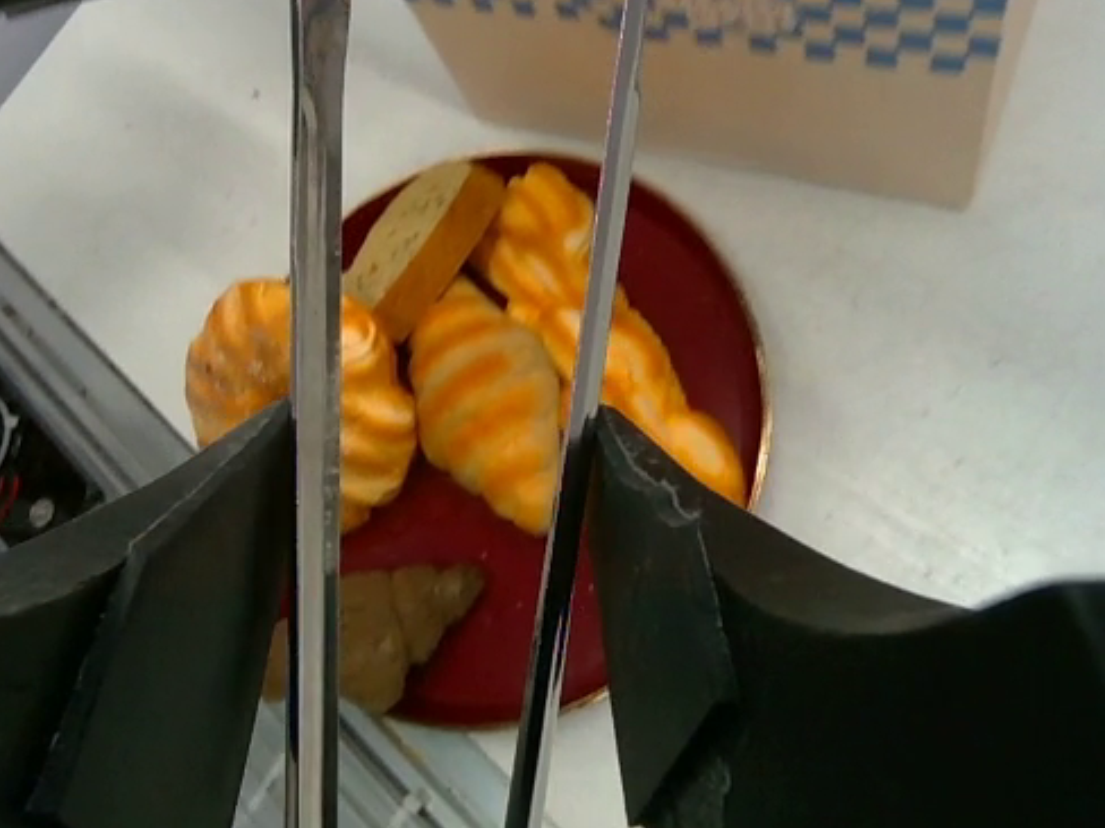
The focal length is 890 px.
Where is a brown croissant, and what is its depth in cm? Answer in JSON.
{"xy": [483, 376], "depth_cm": 41.7}
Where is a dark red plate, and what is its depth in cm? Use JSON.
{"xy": [678, 281], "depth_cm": 45.8}
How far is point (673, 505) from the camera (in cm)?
9.8
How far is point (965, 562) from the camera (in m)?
0.369
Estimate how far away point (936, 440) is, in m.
0.389
